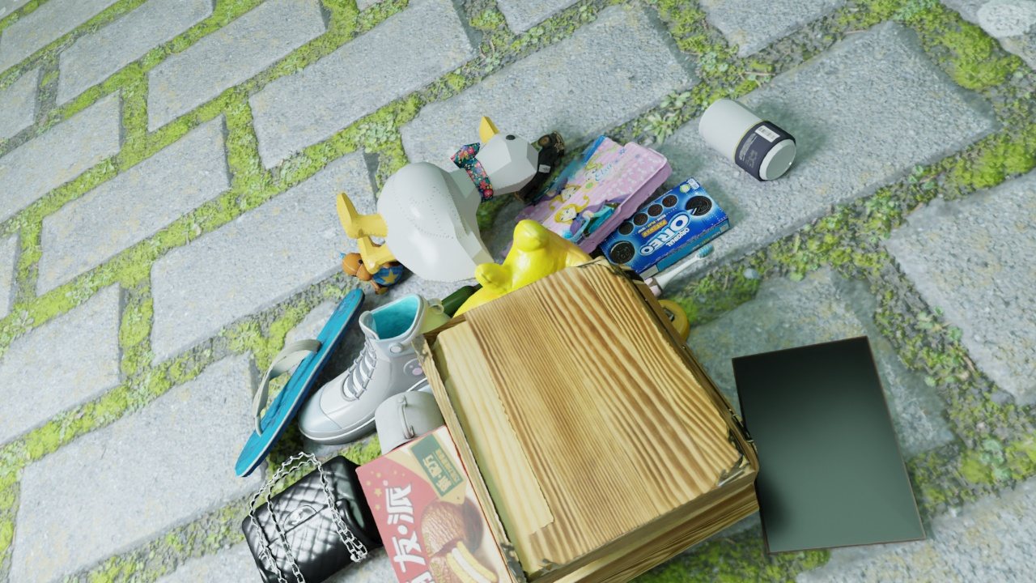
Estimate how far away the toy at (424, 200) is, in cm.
95.5
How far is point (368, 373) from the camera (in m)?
0.873
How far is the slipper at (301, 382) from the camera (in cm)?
99.6
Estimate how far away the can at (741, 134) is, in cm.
93.1
